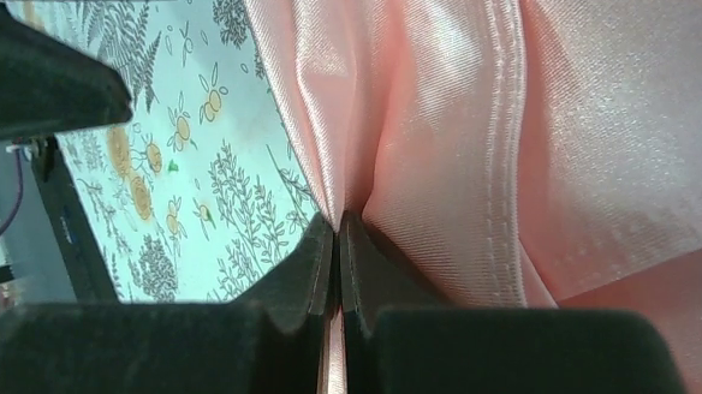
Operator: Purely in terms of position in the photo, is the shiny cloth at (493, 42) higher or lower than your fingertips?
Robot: higher
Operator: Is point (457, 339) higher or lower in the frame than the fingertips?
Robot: lower
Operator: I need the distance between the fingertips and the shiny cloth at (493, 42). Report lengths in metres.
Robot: 0.077
